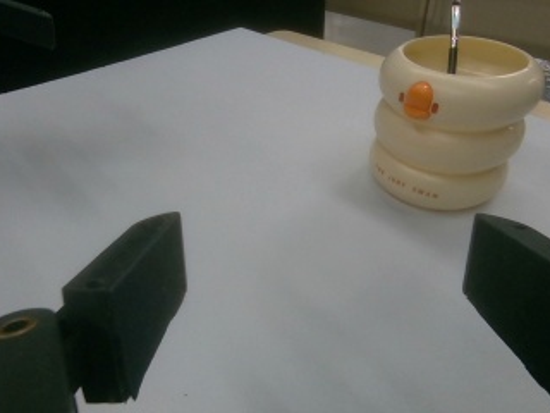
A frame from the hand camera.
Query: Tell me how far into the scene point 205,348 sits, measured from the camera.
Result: Around 201 millimetres
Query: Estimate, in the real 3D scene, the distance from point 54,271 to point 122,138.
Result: Around 168 millimetres
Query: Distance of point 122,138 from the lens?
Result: Around 377 millimetres
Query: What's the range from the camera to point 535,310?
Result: Around 75 millimetres
